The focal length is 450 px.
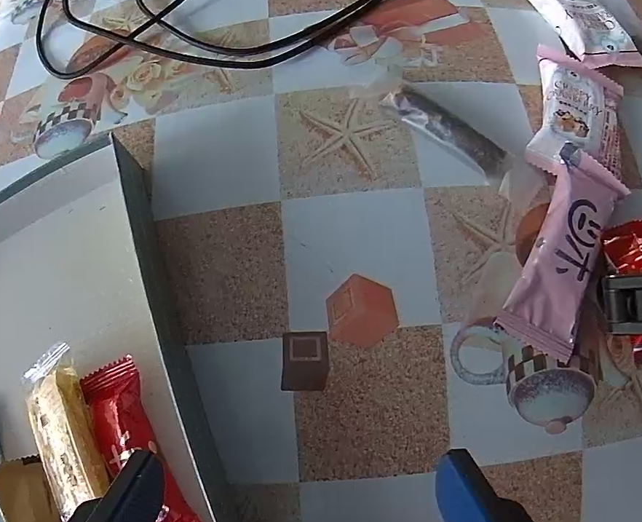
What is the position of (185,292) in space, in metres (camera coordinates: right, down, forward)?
(-0.060, 0.013, 0.194)

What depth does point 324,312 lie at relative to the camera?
18.7cm

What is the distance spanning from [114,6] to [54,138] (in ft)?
0.38

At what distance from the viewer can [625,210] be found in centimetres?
19.0

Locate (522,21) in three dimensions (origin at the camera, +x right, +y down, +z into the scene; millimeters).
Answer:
(121, -151, 226)

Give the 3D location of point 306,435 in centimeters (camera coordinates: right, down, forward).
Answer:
(-0.6, 7.1, 17.3)

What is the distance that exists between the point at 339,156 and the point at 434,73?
0.07m

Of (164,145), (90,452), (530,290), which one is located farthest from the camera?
(164,145)

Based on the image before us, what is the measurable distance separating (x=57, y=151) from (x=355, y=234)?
17.8 centimetres

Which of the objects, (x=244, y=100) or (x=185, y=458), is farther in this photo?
(x=244, y=100)

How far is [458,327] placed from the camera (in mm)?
181

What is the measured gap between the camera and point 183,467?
168mm

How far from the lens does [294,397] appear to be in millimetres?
178

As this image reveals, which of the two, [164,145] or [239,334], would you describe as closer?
[239,334]

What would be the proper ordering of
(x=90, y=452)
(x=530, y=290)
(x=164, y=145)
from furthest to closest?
(x=164, y=145) → (x=530, y=290) → (x=90, y=452)

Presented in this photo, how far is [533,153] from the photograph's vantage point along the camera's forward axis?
19.2 centimetres

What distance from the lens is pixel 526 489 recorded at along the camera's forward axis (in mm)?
159

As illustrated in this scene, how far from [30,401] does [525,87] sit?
291mm

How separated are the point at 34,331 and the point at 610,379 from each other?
11.01 inches

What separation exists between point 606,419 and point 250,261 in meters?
0.18

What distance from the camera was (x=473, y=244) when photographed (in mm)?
190

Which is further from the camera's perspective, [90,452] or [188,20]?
[188,20]

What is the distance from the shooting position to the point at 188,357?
0.605 feet
